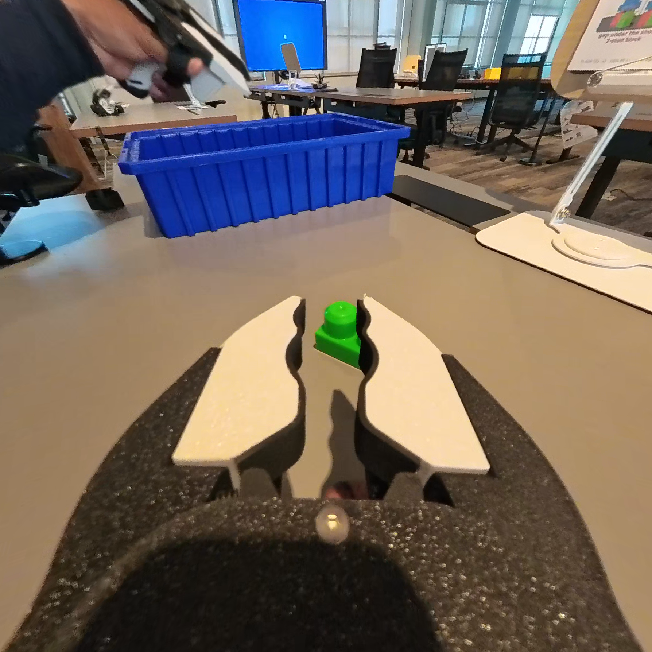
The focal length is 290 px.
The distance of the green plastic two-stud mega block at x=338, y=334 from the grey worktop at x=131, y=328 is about 8 inches.
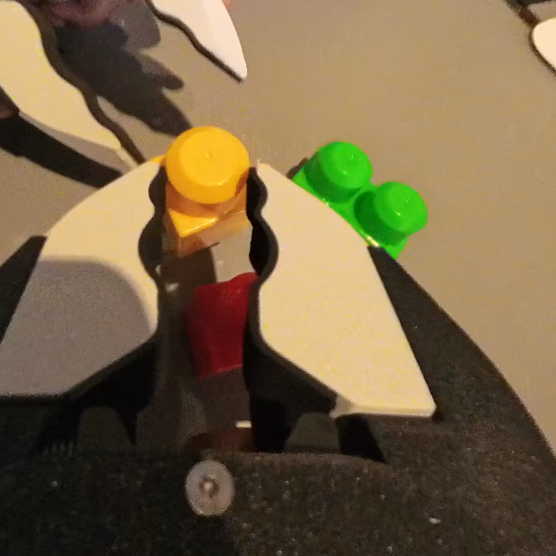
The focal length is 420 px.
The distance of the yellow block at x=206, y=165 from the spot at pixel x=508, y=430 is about 4 inches.
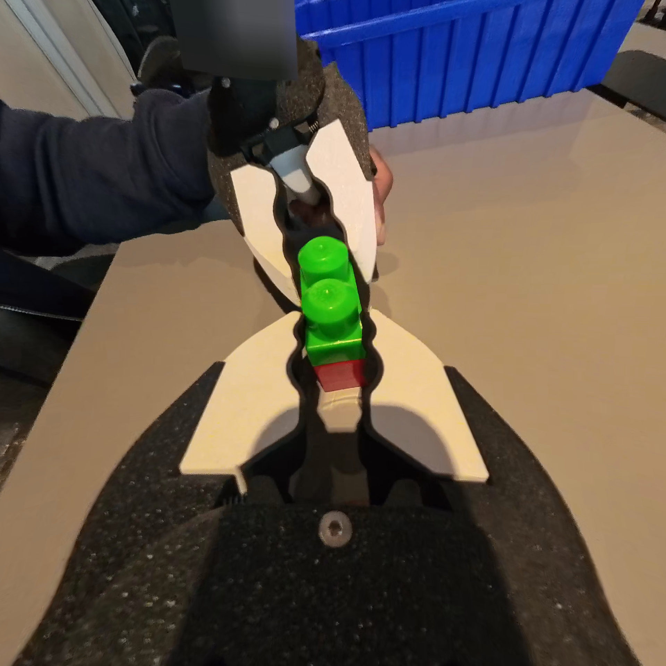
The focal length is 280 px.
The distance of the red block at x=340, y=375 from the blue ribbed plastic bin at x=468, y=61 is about 16 inches.
